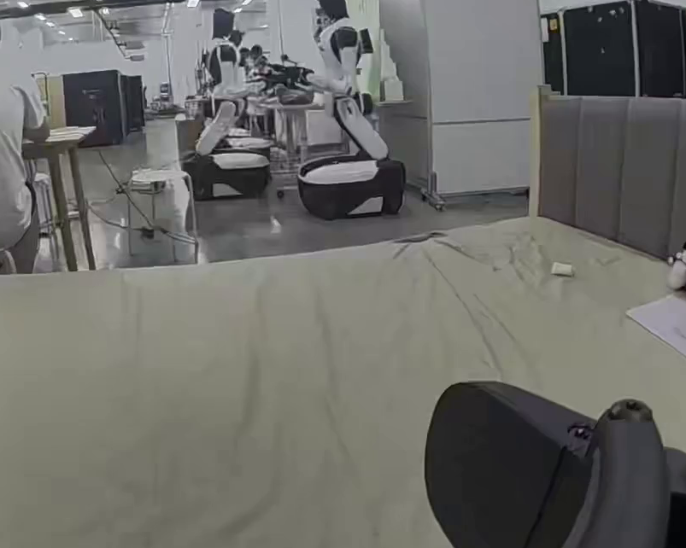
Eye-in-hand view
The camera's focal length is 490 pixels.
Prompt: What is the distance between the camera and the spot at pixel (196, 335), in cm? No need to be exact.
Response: 81cm

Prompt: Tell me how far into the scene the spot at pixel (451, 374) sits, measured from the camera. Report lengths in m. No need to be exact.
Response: 0.73m

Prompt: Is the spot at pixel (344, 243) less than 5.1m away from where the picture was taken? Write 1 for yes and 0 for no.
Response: 1

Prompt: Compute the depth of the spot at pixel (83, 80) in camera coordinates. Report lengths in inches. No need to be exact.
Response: 256in

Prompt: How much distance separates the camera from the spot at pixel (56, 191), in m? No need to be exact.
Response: 1.65m

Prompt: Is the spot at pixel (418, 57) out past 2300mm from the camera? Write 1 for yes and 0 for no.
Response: 1

